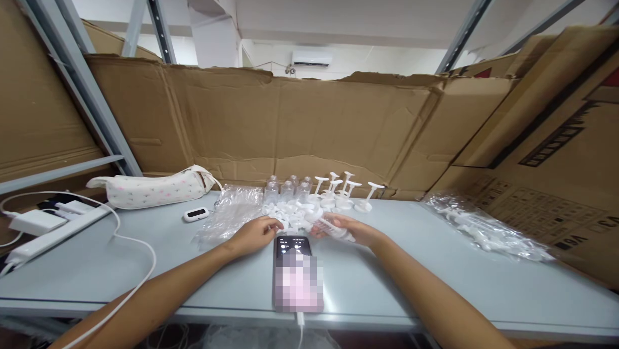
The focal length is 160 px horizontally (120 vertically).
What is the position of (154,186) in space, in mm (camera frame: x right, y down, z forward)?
(-418, 42, 348)

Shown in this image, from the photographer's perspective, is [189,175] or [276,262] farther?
[189,175]

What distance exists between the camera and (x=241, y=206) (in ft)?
1.438

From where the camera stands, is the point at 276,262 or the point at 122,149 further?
the point at 122,149

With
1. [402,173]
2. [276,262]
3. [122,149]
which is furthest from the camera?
[402,173]

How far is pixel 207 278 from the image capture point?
0.756 ft

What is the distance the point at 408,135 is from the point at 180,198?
2.434ft

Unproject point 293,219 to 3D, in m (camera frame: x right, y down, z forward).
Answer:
(-0.048, 0.163, 0.427)

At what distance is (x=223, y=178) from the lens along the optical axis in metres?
0.525

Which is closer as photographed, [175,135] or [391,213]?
[175,135]

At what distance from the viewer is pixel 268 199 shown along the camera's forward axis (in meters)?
0.485

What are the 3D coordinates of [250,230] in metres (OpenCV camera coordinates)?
(-0.117, 0.146, 0.291)

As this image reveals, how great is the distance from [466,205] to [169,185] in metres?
0.953

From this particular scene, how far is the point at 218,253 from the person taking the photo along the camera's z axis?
24.5 cm

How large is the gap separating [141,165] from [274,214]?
513mm

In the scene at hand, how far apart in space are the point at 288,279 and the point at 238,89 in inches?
23.05

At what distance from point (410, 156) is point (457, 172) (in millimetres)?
185

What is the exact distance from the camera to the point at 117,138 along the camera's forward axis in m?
0.354

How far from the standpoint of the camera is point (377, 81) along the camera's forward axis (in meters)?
0.451

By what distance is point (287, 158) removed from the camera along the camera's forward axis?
0.542 meters

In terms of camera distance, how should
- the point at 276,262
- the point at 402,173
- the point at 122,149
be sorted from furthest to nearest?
the point at 402,173
the point at 122,149
the point at 276,262

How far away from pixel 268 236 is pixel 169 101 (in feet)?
1.736

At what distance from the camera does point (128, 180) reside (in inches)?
12.45
